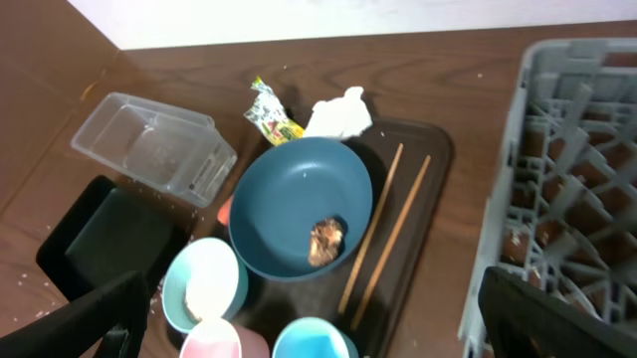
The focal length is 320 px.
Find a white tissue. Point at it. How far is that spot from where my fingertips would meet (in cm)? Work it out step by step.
Where the fingertips would meet: pixel (314, 295), depth ~ 9.5 cm
White tissue: pixel (341, 118), depth ~ 49.3 cm
Ahead = object depth - fingertip depth = 49.3 - 9.5 = 39.8 cm
Right of the fingertips ~ 4.0 cm
Down from the fingertips ~ -12.4 cm
Total distance = sqrt(ahead**2 + right**2 + down**2) = sqrt(39.8**2 + 4.0**2 + (-12.4)**2) = 41.9 cm
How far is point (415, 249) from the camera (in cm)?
38.7
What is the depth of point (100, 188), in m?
0.634
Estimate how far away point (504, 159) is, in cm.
30.5
